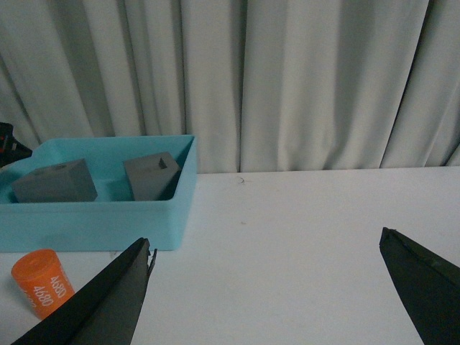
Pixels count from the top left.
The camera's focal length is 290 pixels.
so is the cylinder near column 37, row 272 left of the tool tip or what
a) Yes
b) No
a) Yes
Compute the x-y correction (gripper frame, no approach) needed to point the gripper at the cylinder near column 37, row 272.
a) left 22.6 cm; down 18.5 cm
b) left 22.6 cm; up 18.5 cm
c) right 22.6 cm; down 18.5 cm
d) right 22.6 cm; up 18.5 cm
a) left 22.6 cm; down 18.5 cm
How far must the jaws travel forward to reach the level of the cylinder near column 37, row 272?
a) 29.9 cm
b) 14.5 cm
b) 14.5 cm
